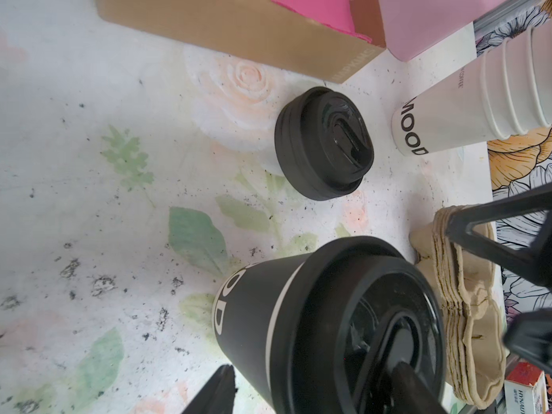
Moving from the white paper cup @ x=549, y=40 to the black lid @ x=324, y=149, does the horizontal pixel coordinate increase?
No.
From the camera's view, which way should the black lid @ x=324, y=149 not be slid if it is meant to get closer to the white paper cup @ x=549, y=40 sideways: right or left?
Left.
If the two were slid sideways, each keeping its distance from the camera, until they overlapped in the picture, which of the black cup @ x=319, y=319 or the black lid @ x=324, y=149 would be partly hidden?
The black lid.
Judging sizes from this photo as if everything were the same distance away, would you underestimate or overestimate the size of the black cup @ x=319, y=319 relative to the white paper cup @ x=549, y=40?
Overestimate.
